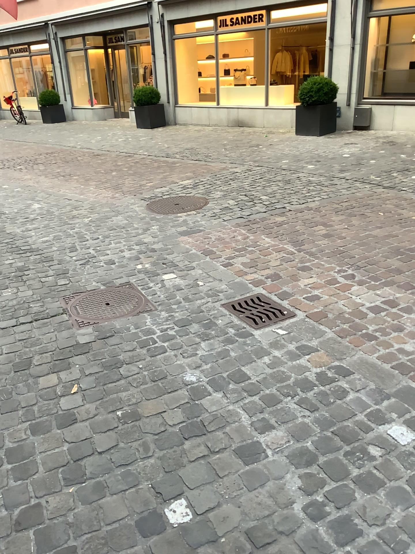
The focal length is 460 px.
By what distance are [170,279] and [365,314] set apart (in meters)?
1.37

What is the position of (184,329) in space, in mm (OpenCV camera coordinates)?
(-132, 334, 2646)

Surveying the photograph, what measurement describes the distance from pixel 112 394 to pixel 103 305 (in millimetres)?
944

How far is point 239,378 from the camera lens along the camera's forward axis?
2.17 metres

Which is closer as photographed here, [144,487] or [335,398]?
[144,487]

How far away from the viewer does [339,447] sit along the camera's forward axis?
1722mm

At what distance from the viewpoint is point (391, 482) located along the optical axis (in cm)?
156

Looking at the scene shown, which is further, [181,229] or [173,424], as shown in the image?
[181,229]

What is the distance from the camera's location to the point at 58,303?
300 centimetres

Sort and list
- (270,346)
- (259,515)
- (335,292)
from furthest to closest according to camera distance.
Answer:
(335,292), (270,346), (259,515)

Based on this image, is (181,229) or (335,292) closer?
(335,292)

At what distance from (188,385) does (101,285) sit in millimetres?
1364

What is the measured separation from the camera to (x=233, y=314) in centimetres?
280

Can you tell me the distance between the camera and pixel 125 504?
5.02 feet

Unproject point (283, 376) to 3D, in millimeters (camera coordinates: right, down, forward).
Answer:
(362, 498, 2168)

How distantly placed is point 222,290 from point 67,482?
1731mm

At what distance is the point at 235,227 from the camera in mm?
4391

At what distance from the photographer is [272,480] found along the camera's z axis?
1.60 m

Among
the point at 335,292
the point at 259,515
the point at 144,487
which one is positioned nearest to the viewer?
the point at 259,515

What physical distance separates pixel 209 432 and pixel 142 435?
0.88ft

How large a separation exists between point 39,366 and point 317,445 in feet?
4.63

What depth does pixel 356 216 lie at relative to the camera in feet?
14.4

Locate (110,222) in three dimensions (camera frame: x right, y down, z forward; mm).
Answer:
(-991, -493, 4719)
